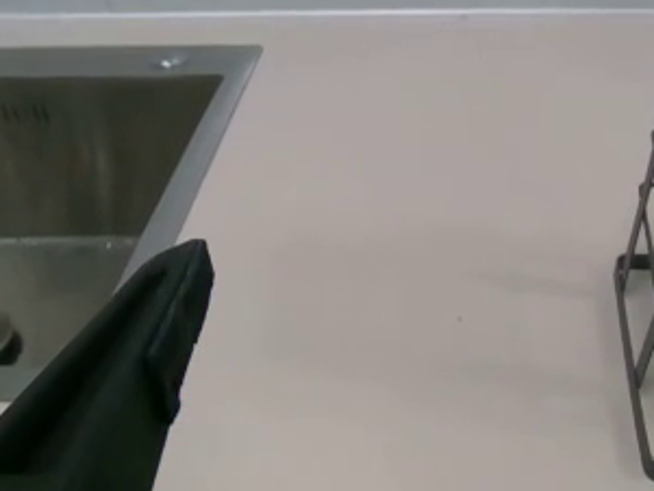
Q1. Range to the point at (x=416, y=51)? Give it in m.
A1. 0.671m

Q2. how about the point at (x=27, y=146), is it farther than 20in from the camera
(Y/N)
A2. Y

